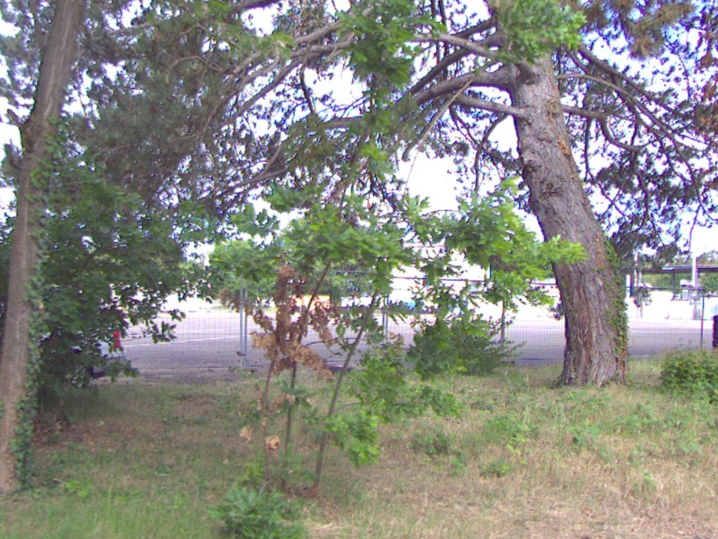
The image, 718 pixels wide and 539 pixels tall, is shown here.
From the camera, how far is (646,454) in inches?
255

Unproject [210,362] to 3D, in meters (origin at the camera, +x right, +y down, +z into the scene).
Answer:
(-3.07, 1.84, 15.48)

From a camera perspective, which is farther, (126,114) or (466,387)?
(466,387)

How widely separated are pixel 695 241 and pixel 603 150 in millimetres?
2511

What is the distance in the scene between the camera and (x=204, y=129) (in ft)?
28.9

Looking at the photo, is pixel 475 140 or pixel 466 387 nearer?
pixel 466 387

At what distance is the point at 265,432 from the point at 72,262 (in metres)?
2.42

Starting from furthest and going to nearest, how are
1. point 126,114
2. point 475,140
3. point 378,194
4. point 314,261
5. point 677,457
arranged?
point 378,194, point 475,140, point 126,114, point 677,457, point 314,261

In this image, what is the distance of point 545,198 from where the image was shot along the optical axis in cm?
1111

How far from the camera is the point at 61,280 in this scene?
6.17 metres

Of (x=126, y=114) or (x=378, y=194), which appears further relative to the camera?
(x=378, y=194)

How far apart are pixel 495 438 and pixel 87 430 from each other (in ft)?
12.5

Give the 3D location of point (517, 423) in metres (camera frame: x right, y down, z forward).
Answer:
(1.41, 1.35, 7.18)

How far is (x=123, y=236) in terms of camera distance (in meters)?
6.29

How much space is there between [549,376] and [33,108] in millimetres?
8684

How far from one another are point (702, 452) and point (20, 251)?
5.47 meters

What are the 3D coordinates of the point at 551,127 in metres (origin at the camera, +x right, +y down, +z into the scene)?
(2.65, -1.90, 11.32)

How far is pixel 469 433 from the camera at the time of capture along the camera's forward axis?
6.90 meters

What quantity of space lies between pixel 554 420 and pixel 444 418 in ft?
3.15

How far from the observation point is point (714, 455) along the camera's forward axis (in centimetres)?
618

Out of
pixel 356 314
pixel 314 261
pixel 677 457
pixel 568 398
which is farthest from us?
pixel 568 398

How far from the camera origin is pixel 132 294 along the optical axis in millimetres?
7204

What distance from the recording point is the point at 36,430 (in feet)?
22.2
